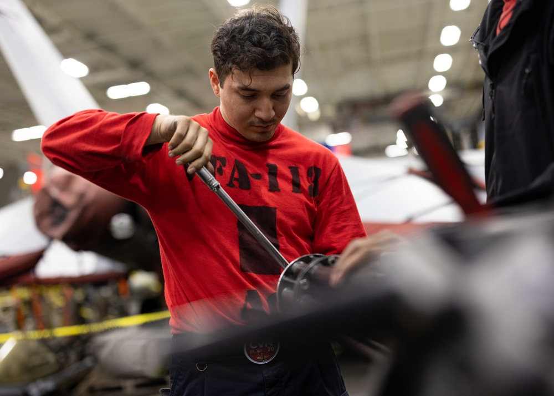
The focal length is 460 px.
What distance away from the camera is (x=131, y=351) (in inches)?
18.8

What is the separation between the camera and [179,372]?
112 cm

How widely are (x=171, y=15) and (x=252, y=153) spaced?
853 cm

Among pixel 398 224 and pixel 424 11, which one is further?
pixel 424 11

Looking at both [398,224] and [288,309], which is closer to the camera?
[288,309]

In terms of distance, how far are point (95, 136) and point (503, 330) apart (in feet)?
3.15

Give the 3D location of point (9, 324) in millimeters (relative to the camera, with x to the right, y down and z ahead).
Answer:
(-4462, 2100, 7746)

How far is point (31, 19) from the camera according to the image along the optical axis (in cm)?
400

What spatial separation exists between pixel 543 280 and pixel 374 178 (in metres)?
4.18

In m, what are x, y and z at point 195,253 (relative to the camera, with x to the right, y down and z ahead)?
(-0.20, 0.13, 1.13)

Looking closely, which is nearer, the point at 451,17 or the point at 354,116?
the point at 451,17

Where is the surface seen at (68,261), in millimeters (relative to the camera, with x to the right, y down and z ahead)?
(-2569, 783, 5742)

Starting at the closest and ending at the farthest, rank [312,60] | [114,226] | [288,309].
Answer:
[288,309] → [114,226] → [312,60]

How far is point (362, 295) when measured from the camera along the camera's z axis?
1.24 feet

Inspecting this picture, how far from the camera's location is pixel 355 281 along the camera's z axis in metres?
0.47

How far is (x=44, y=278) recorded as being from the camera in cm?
530

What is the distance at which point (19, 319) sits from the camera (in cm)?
532

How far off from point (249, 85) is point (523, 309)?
0.90m

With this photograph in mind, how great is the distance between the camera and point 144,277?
6188 millimetres

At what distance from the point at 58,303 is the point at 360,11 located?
770 cm

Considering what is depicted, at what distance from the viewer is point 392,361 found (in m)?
0.37

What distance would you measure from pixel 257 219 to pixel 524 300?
2.80ft

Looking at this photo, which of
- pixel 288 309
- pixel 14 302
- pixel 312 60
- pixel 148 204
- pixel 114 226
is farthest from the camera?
pixel 312 60
